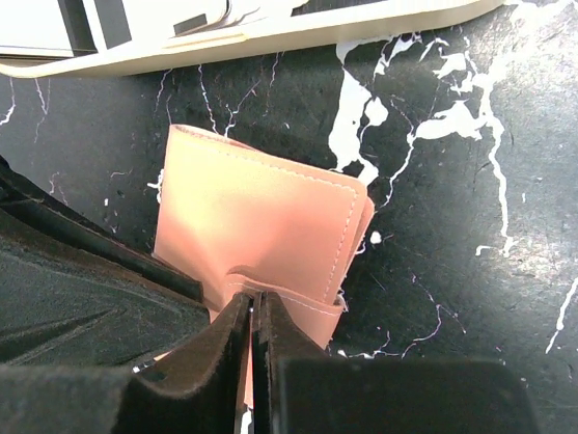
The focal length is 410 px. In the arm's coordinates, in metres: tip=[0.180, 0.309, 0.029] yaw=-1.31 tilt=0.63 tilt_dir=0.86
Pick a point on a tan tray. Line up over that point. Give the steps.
Tan tray: at (390, 18)
Spot straight below the gripper: (255, 295)
Offset right in the image ≈ 0.042 m
Offset up in the image ≈ 0.086 m
Image right, in the arm's axes = (cos(yaw), sin(yaw)) = (cos(-1.31), sin(-1.31)) = (0.258, -0.966)
Image up, in the arm's axes = (-sin(yaw), cos(yaw)) = (0.966, 0.258)
Move = offset right × image right + offset up × image up = 0.042 × (0.258, -0.966) + 0.086 × (0.966, 0.258) = (0.094, -0.018) m
Goal = tip + move = (0.180, 0.309) + (0.094, -0.018) = (0.274, 0.291) m
Distance to move = √(0.094² + (-0.018)²) = 0.096 m
Already lined up (within 0.02 m)? 0.096 ≥ 0.02, so no
